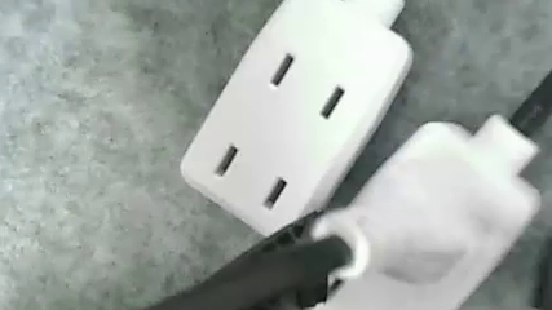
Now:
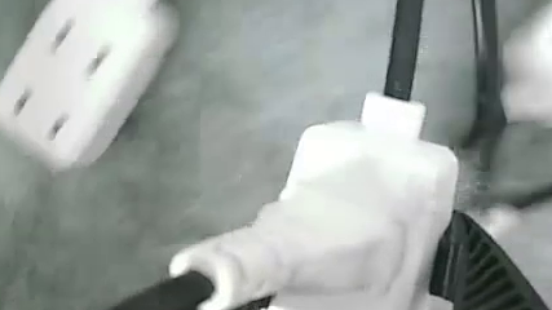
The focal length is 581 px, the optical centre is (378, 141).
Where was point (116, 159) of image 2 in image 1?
hidden
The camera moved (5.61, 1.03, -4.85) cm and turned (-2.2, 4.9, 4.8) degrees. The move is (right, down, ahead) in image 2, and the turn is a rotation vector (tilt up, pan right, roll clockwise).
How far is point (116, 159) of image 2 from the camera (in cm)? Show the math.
In image 1: hidden, so can't triangulate
Depth by eye ≈ 18.7 cm
